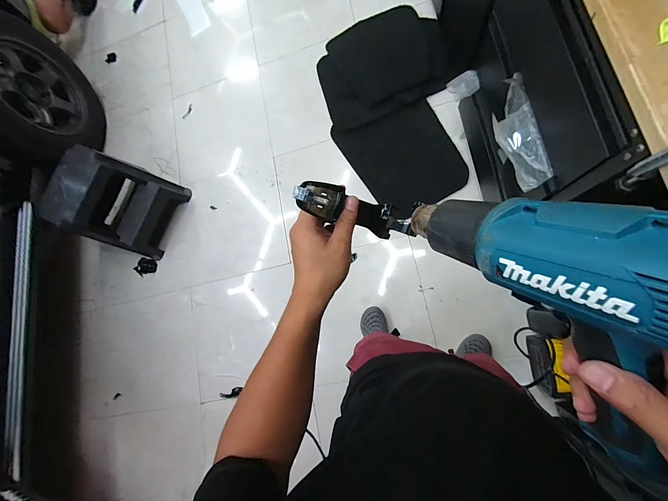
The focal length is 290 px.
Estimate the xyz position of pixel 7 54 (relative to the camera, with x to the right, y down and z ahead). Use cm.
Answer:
(-150.4, -90.4, 131.8)

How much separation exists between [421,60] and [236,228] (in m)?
1.206

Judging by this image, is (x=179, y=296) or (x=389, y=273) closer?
(x=389, y=273)

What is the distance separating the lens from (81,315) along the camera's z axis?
1610 millimetres

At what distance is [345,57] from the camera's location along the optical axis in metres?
1.417

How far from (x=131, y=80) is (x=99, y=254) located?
3.449 ft

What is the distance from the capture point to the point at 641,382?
176 mm

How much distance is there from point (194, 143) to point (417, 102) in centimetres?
121.9

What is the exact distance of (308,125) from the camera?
1.633 m

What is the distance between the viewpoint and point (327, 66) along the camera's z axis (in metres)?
1.441

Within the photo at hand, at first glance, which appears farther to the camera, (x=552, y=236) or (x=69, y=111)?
(x=69, y=111)

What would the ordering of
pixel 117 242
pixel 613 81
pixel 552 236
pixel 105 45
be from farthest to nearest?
1. pixel 105 45
2. pixel 117 242
3. pixel 613 81
4. pixel 552 236

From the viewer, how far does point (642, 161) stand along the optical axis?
1.575ft

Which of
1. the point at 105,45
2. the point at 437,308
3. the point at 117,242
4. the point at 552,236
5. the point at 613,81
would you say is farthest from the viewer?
the point at 105,45

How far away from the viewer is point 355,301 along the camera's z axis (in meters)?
1.344

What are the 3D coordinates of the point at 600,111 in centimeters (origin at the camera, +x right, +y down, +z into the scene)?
(52.0, -27.1, 55.9)

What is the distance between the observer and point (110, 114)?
1.720 metres

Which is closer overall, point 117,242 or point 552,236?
point 552,236

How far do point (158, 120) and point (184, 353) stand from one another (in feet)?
4.354

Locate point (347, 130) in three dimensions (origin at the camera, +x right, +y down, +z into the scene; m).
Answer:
(0.068, -0.582, 1.394)

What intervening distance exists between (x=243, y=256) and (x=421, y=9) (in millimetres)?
1537

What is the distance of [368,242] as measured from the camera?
1358 mm

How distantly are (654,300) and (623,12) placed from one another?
0.644m
